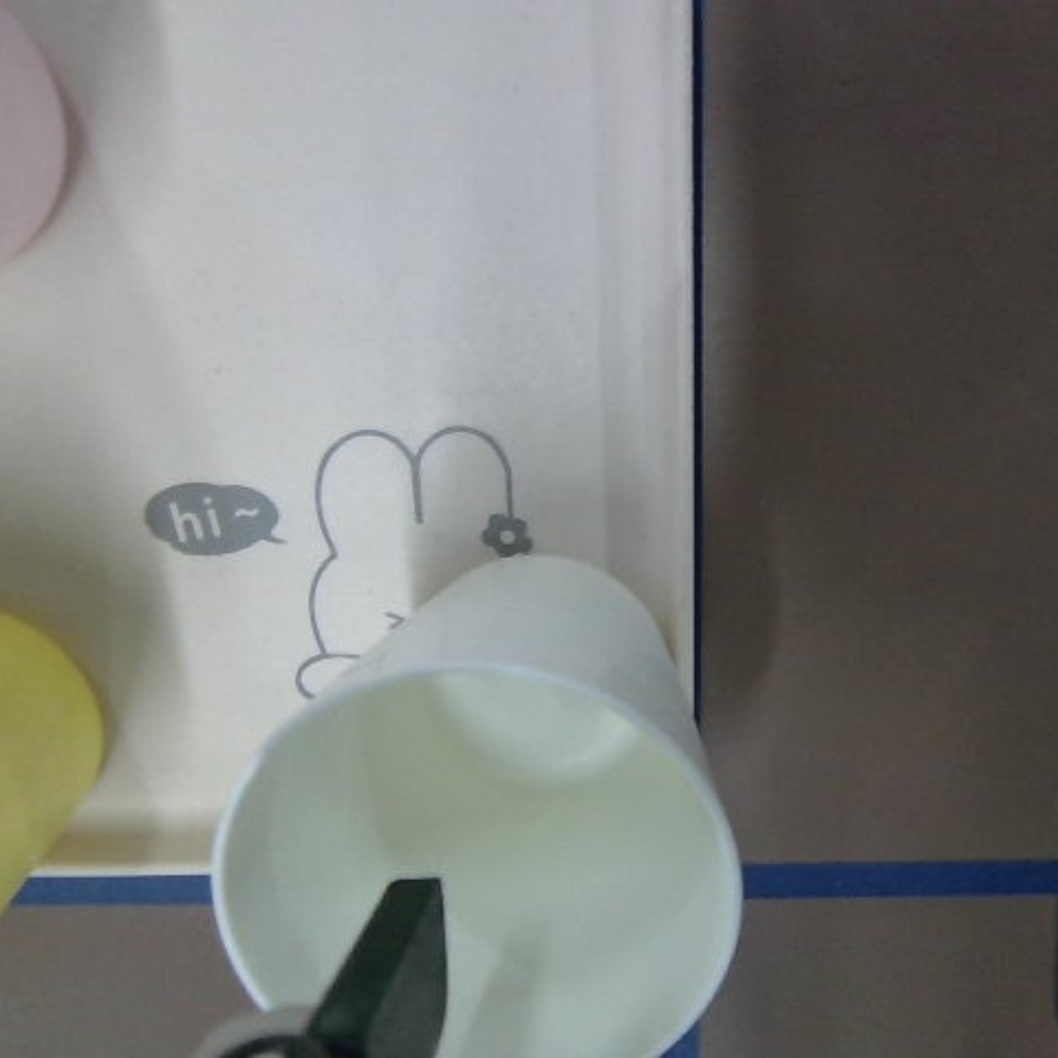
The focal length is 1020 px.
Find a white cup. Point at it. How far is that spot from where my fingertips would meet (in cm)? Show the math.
Where the fingertips would meet: at (761, 899), depth ≈ 16.0 cm
White cup: at (508, 750), depth ≈ 23.7 cm
Forward = object depth - fingertip depth = 23.7 - 16.0 = 7.7 cm
Right of the fingertips ≈ -5.3 cm
Down from the fingertips ≈ -0.7 cm
Distance = √(forward² + right² + down²) = √(7.7² + (-5.3)² + (-0.7)²) = 9.4 cm
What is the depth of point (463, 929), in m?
0.190
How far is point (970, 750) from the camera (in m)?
0.241
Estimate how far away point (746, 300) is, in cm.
21.0
